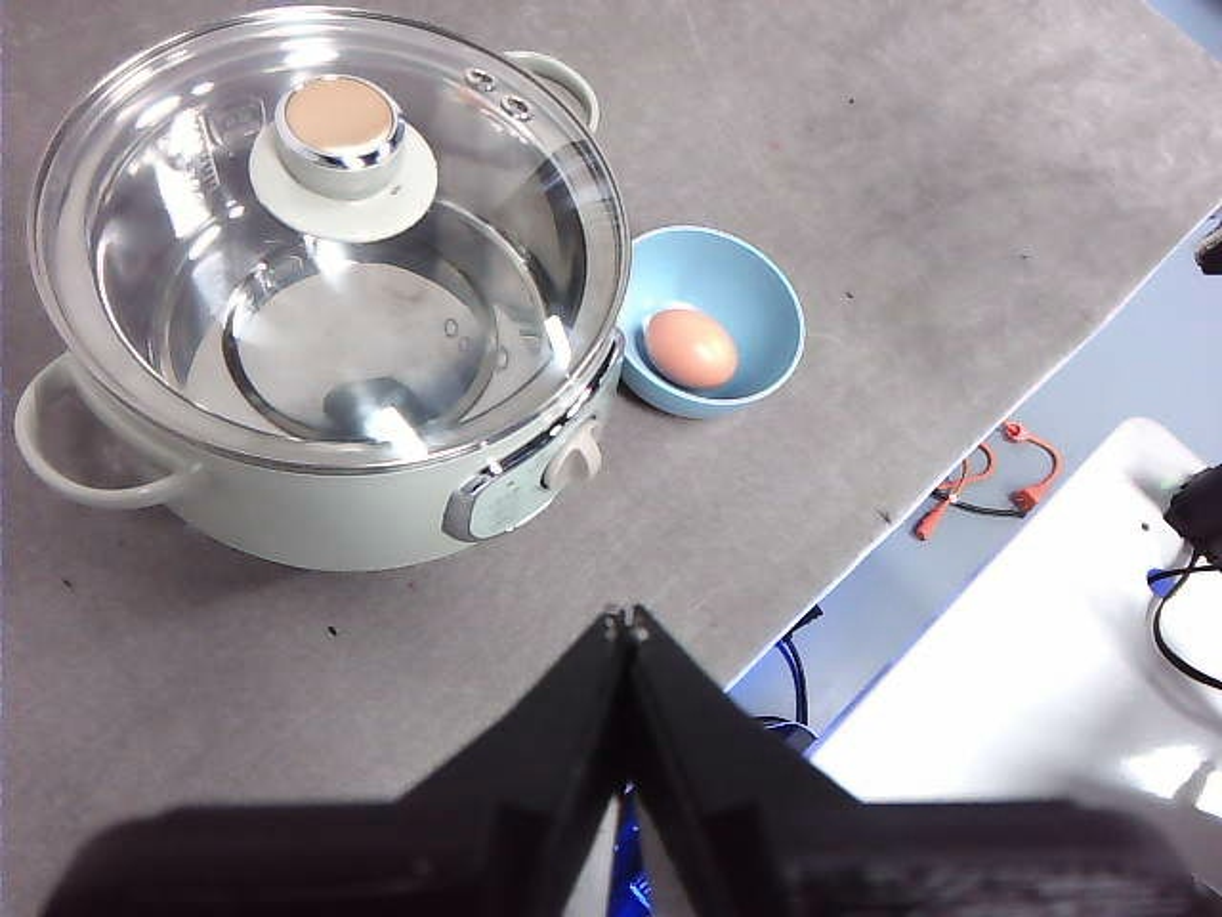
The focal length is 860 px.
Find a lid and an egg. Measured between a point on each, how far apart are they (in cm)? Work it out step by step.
Lid: pixel (329, 239), depth ≈ 33.1 cm
Egg: pixel (690, 348), depth ≈ 49.2 cm
Difference in the image plane ≈ 15.1 cm
Depth difference = 49.2 - 33.1 = 16.1 cm
Total distance = √(difference in the image plane² + depth difference²) = √(15.1² + 16.1²) = 22.1 cm
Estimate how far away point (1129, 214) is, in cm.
67.1
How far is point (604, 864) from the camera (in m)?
0.109
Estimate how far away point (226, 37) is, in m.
0.388
